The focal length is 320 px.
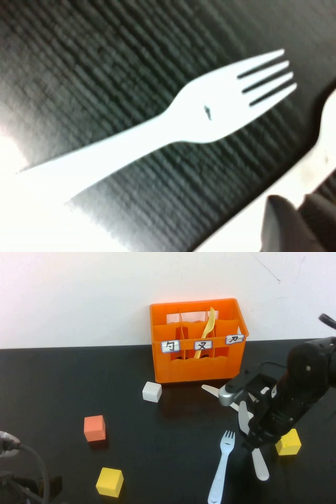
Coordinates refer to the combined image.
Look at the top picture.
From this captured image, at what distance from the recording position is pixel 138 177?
5.92 inches

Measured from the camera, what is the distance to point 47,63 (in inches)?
5.68

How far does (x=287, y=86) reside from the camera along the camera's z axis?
0.14 meters

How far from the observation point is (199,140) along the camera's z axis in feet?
0.45

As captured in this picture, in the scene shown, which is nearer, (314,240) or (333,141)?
(314,240)

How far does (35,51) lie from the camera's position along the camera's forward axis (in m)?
0.14

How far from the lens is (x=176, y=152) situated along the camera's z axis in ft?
0.48

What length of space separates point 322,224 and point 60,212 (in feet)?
0.38

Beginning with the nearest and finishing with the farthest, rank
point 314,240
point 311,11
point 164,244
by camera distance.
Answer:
point 314,240, point 311,11, point 164,244

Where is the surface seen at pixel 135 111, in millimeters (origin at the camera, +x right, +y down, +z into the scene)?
(-15, -10, 145)

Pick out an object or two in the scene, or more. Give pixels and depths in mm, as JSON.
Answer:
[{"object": "knife", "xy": [315, 158], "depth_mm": 143}, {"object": "pale fork", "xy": [204, 112], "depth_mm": 134}]

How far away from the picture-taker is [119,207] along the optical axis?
153 millimetres

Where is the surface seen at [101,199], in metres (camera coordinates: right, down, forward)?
(-0.032, 0.032, 0.153)

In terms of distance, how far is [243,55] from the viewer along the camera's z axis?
0.14 metres

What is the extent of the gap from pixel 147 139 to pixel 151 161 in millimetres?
12

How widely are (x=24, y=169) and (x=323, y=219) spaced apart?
128 mm

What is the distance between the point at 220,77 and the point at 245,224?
0.07m

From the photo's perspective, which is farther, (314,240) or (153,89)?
(153,89)
